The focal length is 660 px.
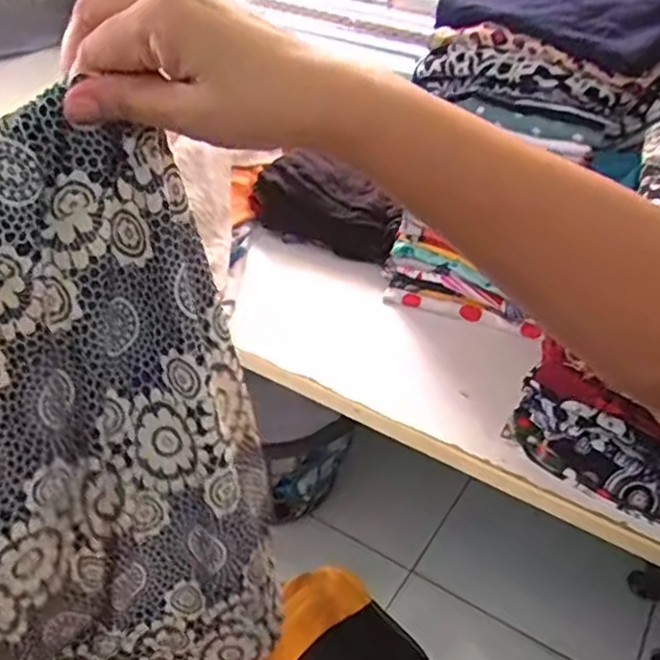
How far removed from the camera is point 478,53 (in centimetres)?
54.6

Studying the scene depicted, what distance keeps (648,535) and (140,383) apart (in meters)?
0.371

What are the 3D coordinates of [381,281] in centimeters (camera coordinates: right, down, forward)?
(5.7, -5.3, 72.3)

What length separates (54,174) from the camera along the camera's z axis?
0.311 meters

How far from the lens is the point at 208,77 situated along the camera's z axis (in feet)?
0.918

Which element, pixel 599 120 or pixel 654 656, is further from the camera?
pixel 654 656

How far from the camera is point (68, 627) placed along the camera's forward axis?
0.429 meters

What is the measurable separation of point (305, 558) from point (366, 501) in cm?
17.3

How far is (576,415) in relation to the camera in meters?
0.489

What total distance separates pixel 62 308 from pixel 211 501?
15.2 centimetres

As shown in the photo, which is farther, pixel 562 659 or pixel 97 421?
pixel 562 659

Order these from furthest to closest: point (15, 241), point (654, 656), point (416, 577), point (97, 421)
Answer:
point (416, 577) → point (654, 656) → point (97, 421) → point (15, 241)

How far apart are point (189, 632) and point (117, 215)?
0.303 m

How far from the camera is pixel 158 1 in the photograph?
27.1 centimetres

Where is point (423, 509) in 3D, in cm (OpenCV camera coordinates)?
(17.1, 33.0, 120.7)

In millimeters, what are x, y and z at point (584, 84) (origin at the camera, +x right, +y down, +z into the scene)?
(196, -189, 506)

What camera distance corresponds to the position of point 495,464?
1.721 feet

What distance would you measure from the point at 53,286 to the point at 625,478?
40.9 centimetres

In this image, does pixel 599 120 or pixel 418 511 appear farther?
pixel 418 511

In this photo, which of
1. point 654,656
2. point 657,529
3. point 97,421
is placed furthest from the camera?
point 654,656

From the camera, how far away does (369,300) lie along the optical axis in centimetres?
71.4

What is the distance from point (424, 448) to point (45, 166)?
1.192 ft

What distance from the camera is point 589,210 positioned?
0.292 metres
